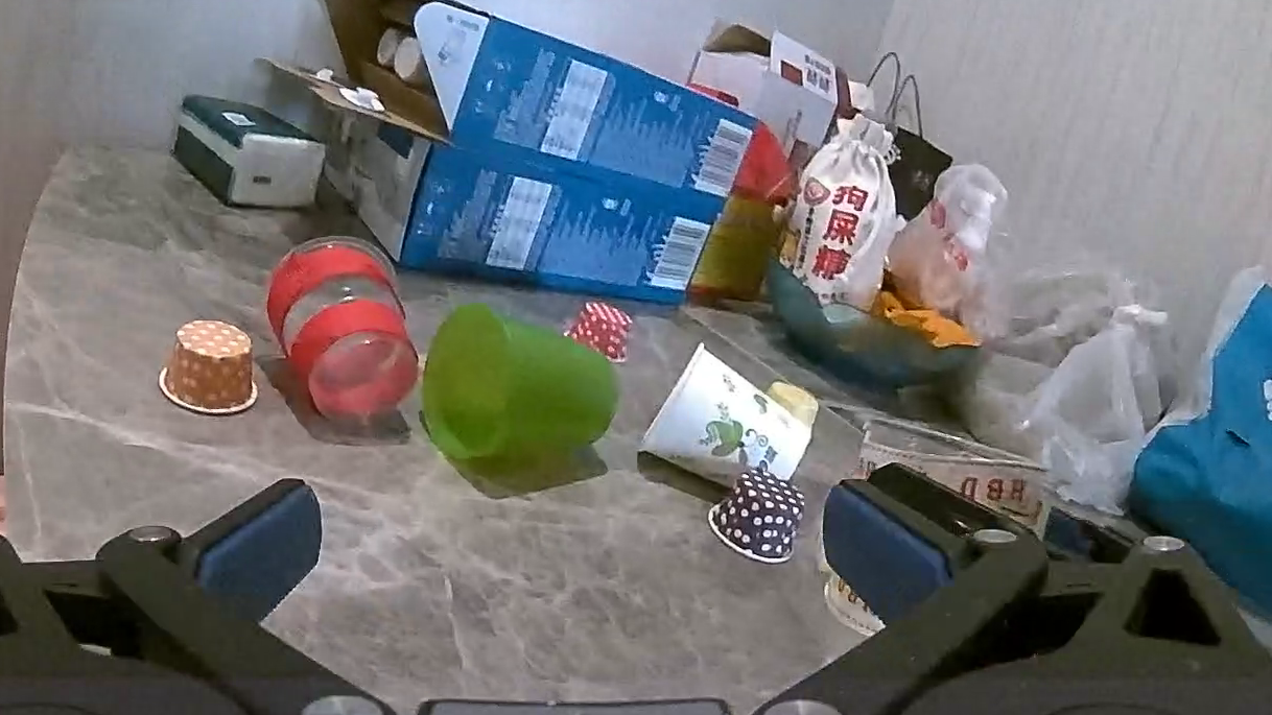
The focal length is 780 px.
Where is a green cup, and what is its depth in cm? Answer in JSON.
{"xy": [509, 385], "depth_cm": 34.3}
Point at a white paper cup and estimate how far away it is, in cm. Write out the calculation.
Pixel: (717, 427)
Edges: (705, 477), (758, 390)
Span in the image = sqrt((758 - 705)**2 + (477 - 390)**2) = 102 px
Physical span ~ 5.5 cm
Distance = focal length * physical span / span in the image = 780 * 5.5 / 102 = 42.1 cm
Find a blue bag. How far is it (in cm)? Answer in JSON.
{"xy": [1223, 455], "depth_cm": 51.8}
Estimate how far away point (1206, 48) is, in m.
0.75
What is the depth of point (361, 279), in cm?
36.7
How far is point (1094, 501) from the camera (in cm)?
59.0
